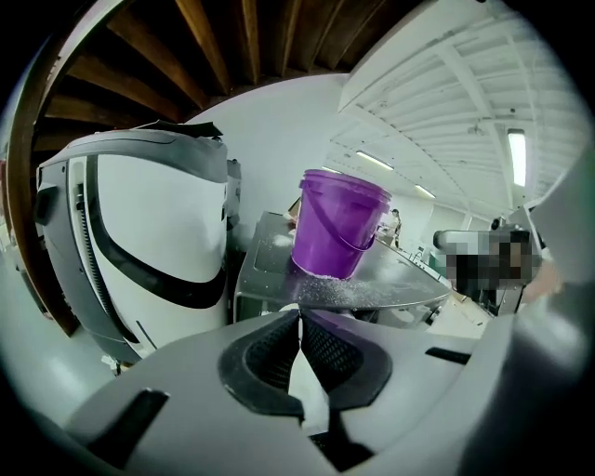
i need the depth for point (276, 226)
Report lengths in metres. Close to 0.452 metres.
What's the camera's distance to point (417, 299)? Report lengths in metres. Roughly 0.221 metres.
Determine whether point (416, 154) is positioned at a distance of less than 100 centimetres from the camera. Nope
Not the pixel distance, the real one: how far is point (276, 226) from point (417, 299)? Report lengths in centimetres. Approximately 42.3 centimetres.
